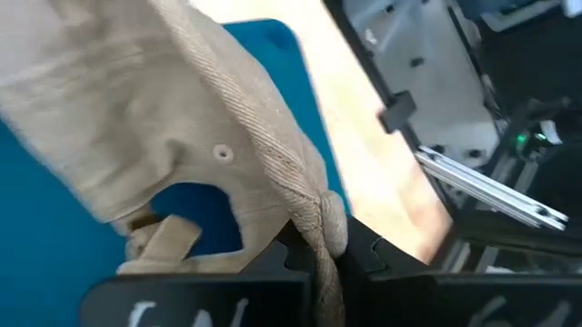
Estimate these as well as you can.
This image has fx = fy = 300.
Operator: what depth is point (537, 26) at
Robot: 62.9 in from the camera.
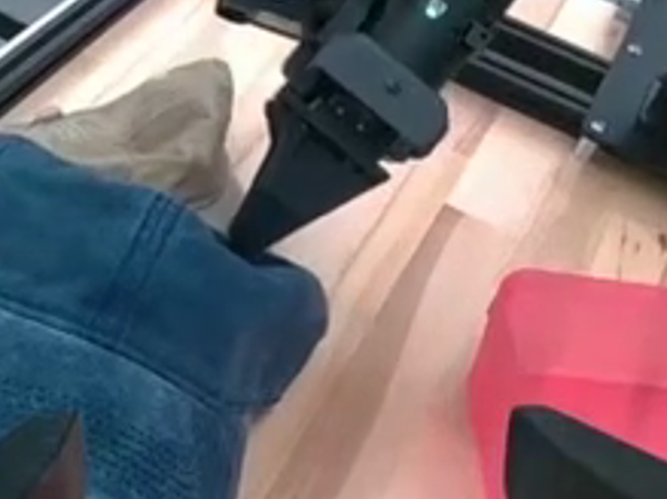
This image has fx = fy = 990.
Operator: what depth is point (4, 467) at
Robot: 3.3 in from the camera.
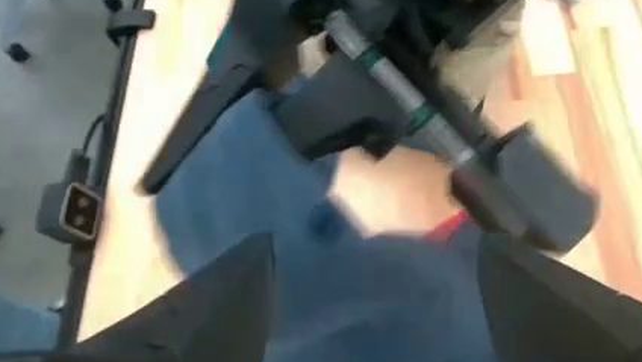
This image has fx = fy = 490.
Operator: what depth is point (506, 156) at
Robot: 5.5 in from the camera.
